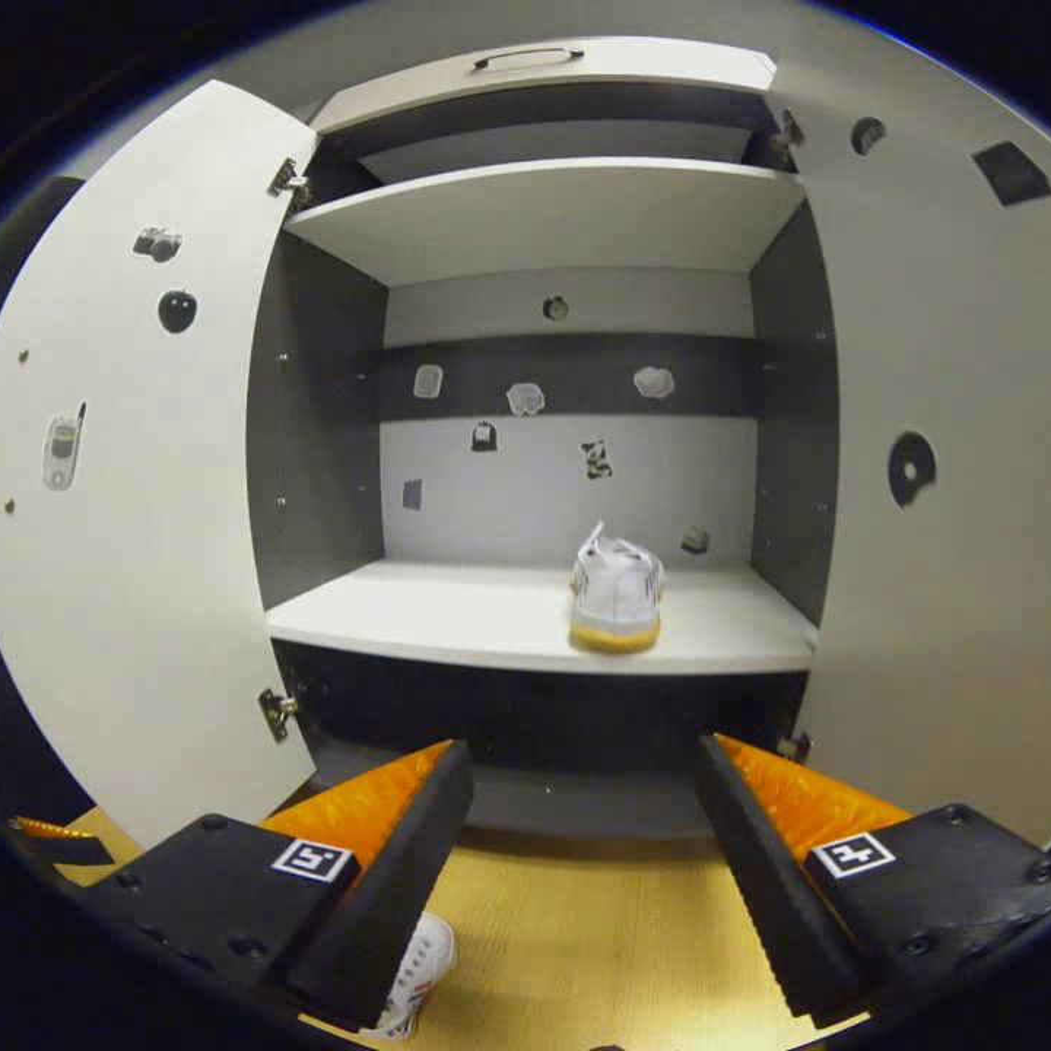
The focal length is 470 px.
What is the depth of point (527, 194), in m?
0.321
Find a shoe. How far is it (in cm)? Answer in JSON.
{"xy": [619, 578], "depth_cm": 33.7}
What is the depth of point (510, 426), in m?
0.582
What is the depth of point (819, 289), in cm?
30.1
